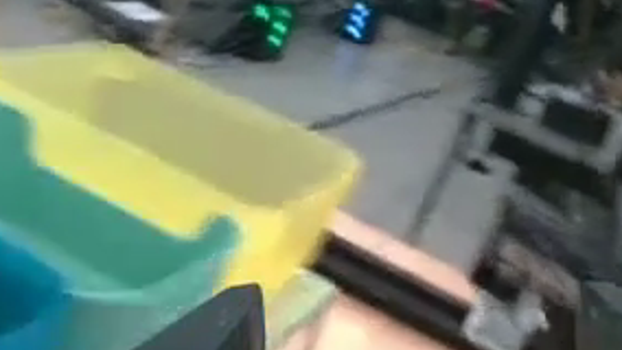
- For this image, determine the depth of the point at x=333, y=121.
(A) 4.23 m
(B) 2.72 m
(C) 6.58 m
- A
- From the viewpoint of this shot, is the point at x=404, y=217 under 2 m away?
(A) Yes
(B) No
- B
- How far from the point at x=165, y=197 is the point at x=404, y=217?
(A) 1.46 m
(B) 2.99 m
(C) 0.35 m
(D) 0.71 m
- B
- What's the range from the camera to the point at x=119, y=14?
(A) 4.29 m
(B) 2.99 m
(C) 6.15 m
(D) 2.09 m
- A
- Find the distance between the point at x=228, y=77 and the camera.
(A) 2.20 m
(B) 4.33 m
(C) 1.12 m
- B
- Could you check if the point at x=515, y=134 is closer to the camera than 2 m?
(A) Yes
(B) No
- A
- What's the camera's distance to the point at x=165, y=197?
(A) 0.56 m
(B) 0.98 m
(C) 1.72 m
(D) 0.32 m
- D
